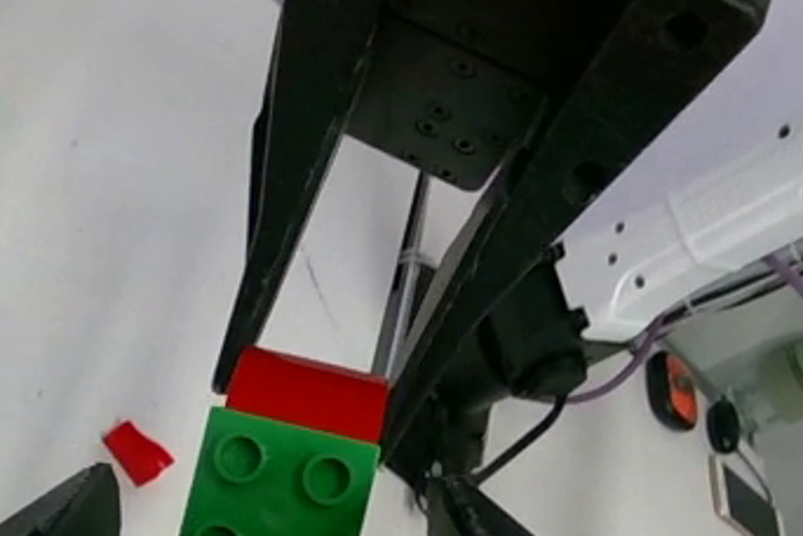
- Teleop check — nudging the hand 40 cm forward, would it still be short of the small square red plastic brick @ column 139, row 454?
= nope
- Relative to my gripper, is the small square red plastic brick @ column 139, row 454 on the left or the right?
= left
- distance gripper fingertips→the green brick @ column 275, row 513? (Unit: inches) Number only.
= 0.5
